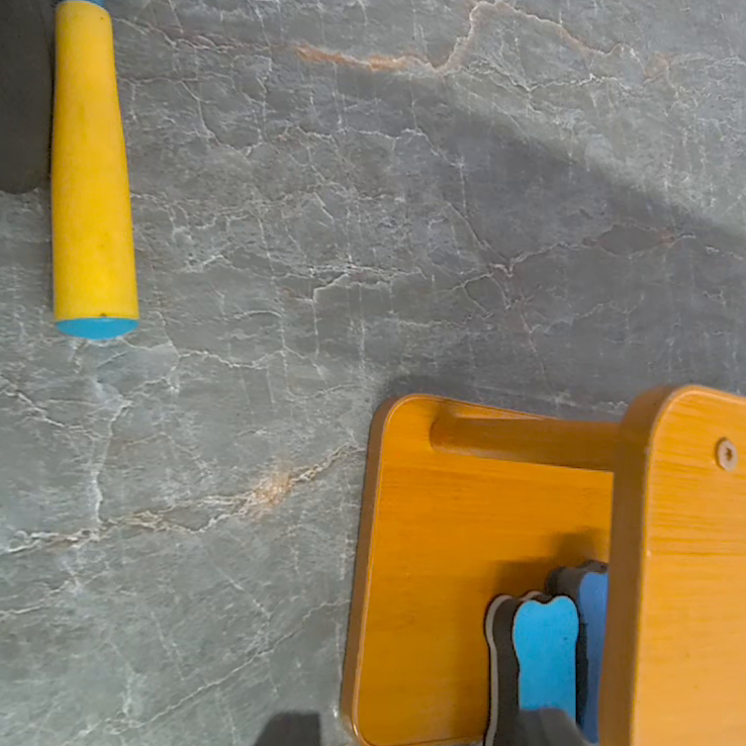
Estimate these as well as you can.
lens-to-yellow handle @ (98, 311) distance - 8in.
approx. length of the yellow handle @ (98, 311) - 4in.
